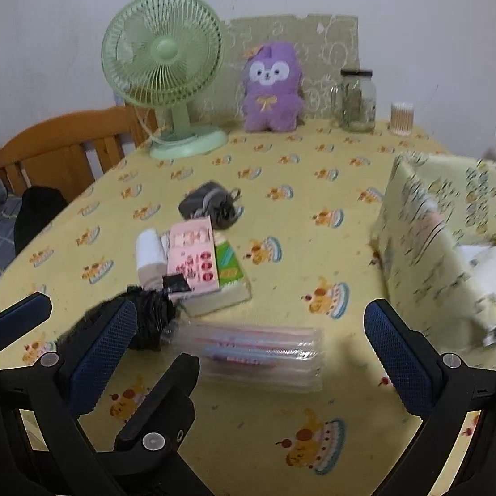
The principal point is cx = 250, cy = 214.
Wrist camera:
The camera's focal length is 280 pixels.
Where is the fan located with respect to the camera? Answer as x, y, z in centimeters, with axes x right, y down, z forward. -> -13.3, -27.3, 36.0
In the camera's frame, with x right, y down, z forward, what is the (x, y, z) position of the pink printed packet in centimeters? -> -4.3, 3.0, 21.6
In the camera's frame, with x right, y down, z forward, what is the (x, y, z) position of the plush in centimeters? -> 5.1, -28.8, 53.9
